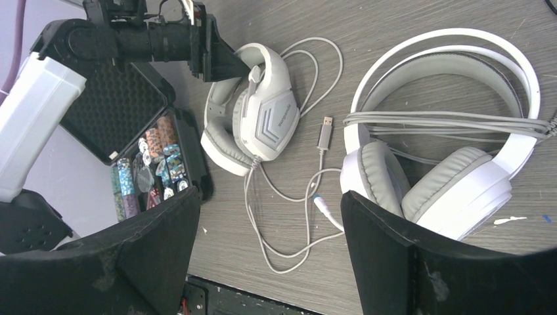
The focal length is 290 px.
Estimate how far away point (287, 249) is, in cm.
46.1
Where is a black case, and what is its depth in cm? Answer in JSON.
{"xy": [126, 98], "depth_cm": 63.7}
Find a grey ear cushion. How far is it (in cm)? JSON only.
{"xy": [469, 157], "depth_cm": 24.5}
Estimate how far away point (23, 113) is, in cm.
33.3
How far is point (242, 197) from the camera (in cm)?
52.6
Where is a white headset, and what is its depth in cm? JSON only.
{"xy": [248, 138], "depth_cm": 38.6}
